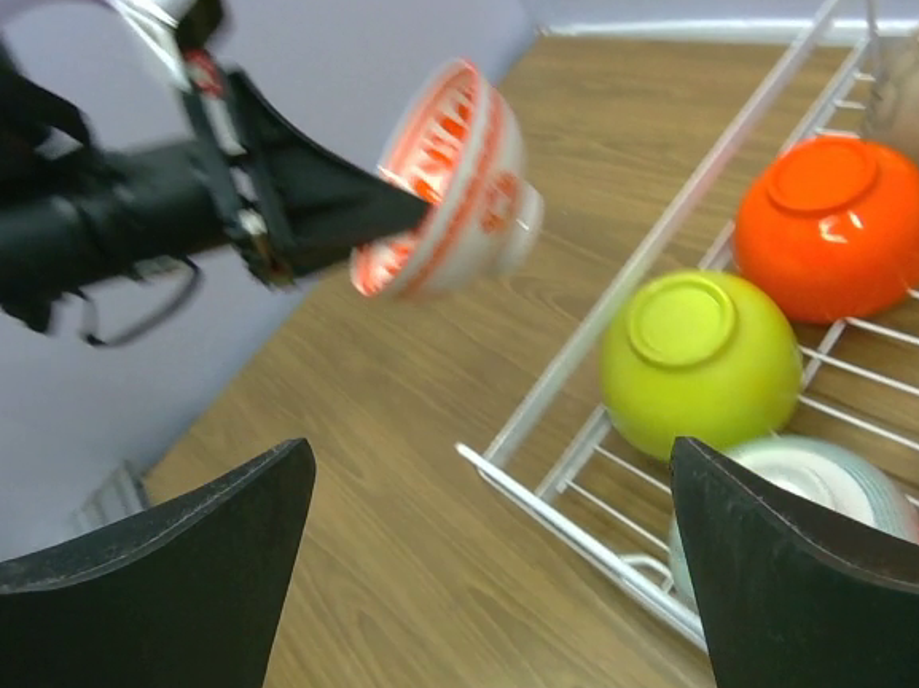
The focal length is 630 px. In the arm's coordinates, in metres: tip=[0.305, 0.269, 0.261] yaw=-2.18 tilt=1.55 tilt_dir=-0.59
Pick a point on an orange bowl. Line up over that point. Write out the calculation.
Orange bowl: at (840, 231)
Going straight down, the gripper lands at: (717, 670)
Gap right in the image ≈ 0.120 m
Gap up in the image ≈ 0.171 m
Image right, in the arm's axes = (cos(yaw), sin(yaw)) = (cos(-2.18), sin(-2.18)) = (-0.572, -0.820)
Image up, in the arm's axes = (-sin(yaw), cos(yaw)) = (0.820, -0.572)
Move = gap right · image right + gap up · image up = 0.120 · (-0.572, -0.820) + 0.171 · (0.820, -0.572) = (0.072, -0.196) m
Target = tip + move = (0.305, 0.269) + (0.072, -0.196) = (0.377, 0.073) m
Distance to move = √(0.072² + (-0.196)²) = 0.209 m
Lined up already (within 0.02 m)? 0.209 ≥ 0.02, so no
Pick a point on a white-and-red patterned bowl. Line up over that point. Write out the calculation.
White-and-red patterned bowl: at (451, 247)
Going straight down, the gripper lands at: (717, 670)
Gap right in the image ≈ -0.036 m
Gap up in the image ≈ 0.123 m
Image right, in the arm's axes = (cos(yaw), sin(yaw)) = (cos(-2.18), sin(-2.18)) = (-0.572, -0.820)
Image up, in the arm's axes = (-sin(yaw), cos(yaw)) = (0.820, -0.572)
Move = gap right · image right + gap up · image up = -0.036 · (-0.572, -0.820) + 0.123 · (0.820, -0.572) = (0.121, -0.041) m
Target = tip + move = (0.305, 0.269) + (0.121, -0.041) = (0.426, 0.228) m
Distance to move = √(0.121² + (-0.041)²) = 0.128 m
Lined up already (within 0.02 m)? 0.128 ≥ 0.02, so no
